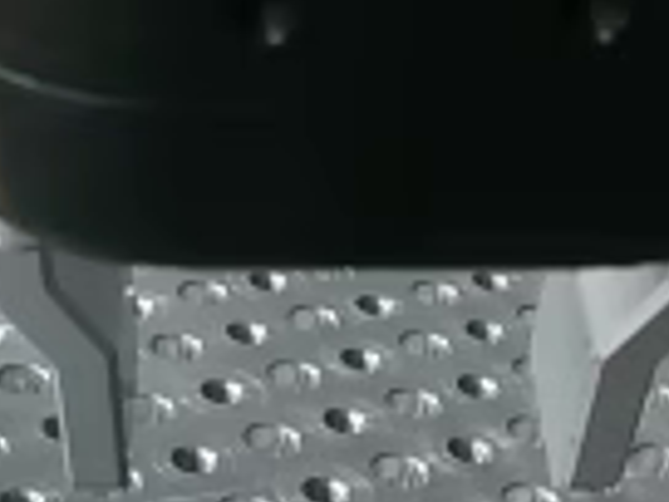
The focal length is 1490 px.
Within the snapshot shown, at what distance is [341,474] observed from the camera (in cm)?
22.1

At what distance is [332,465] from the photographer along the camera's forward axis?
22.3cm

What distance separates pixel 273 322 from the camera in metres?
0.258

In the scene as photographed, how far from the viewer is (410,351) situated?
258mm
